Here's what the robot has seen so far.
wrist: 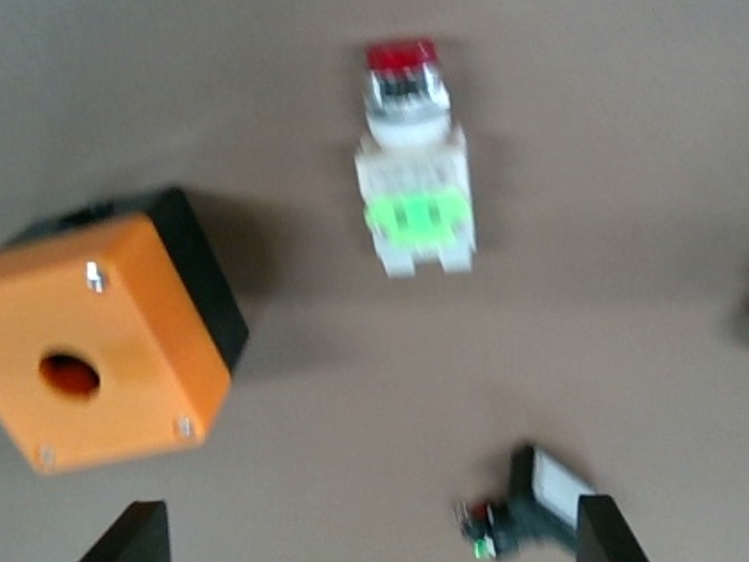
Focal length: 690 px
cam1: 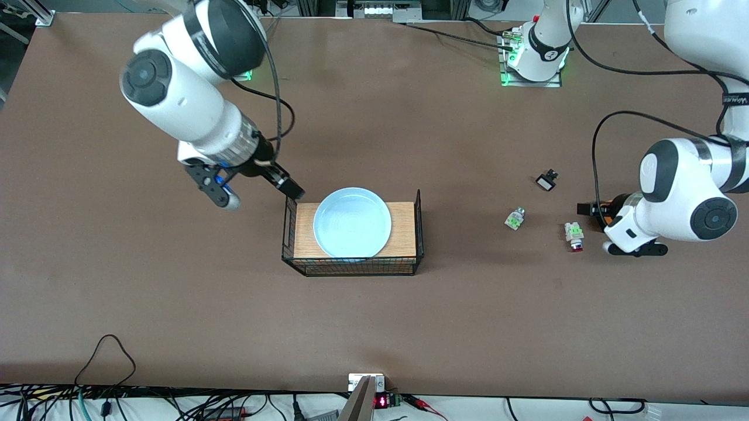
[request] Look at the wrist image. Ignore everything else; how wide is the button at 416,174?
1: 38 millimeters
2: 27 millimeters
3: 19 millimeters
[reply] 1
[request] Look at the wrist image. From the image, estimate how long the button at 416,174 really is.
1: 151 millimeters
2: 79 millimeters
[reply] 2
